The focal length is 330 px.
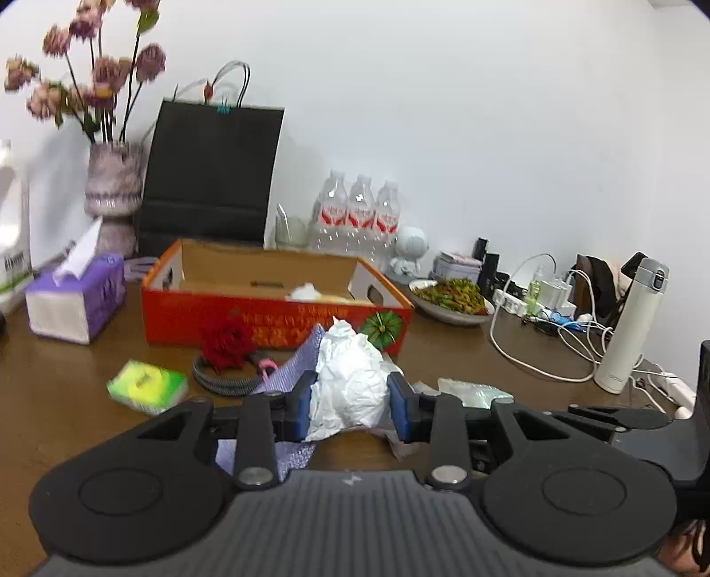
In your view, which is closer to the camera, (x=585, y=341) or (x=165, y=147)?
(x=165, y=147)

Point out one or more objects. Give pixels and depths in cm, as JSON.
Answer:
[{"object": "red flower", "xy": [224, 344], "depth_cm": 31.3}, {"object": "crumpled white paper ball", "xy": [349, 382], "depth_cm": 13.2}, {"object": "white thermos", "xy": [630, 329], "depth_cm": 39.9}, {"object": "purple tissue box", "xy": [76, 298], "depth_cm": 27.1}, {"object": "red cardboard box", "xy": [275, 318], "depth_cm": 36.5}, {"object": "green tissue pack", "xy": [147, 386], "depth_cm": 24.4}]

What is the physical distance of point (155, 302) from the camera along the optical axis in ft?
1.034

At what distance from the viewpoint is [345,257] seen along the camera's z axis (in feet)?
1.983

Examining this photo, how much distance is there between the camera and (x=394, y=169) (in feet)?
2.465

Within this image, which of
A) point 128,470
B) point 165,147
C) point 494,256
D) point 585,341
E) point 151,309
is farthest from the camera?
point 494,256

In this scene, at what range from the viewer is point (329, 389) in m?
0.131

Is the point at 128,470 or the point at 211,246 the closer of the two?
the point at 128,470

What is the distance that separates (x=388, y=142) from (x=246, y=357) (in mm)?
607

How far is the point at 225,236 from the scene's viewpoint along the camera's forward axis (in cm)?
59.6

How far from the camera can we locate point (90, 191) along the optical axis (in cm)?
47.2

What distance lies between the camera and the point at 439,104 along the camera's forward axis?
0.710 metres

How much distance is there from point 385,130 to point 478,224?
1.208 feet

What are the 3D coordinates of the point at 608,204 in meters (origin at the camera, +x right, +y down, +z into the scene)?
(1.009, -0.369, 0.987)

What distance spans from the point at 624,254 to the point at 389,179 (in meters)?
1.198

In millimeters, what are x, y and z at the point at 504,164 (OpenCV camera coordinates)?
(428, -376, 817)

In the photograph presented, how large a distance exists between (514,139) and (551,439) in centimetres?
96.2

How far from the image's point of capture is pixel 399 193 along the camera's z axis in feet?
2.551
